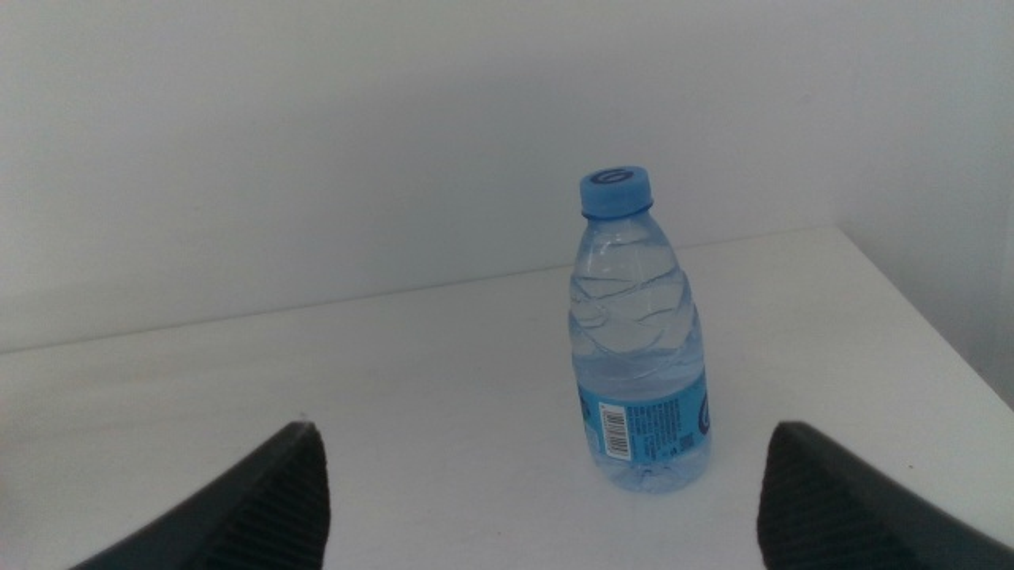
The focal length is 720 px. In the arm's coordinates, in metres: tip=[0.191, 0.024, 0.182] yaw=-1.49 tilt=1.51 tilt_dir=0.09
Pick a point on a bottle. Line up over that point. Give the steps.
Bottle: at (636, 325)
Where the gripper would land: below the picture
Error right in the picture ≈ 0.038 m
Error up in the picture ≈ 0.199 m
Picture right, in the arm's axes = (cos(yaw), sin(yaw)) = (cos(-1.49), sin(-1.49)) = (0.081, -0.997)
Picture up, in the arm's axes = (-sin(yaw), cos(yaw)) = (0.997, 0.081)
Move = error right × picture right + error up × picture up = 0.038 × (0.081, -0.997) + 0.199 × (0.997, 0.081) = (0.201, -0.022) m
Target = tip + move = (0.191, 0.024) + (0.201, -0.022) = (0.392, 0.002) m
Length of the move = √(0.201² + (-0.022)²) = 0.202 m
Lined up to begin with (within 0.02 m)? 0.202 ≥ 0.02, so no
